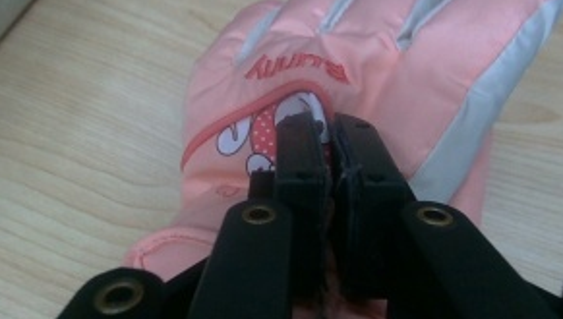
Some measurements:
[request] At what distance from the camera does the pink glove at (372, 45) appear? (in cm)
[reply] About 12.7 cm from the camera.
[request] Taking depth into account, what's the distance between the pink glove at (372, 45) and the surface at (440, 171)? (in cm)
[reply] Roughly 4.3 cm.
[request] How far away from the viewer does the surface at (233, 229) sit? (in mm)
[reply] Looks like 69 mm.
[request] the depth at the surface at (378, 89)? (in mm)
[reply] I'd estimate 125 mm.
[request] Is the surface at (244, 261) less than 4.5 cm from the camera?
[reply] No.
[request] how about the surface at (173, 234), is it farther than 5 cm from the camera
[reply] Yes.
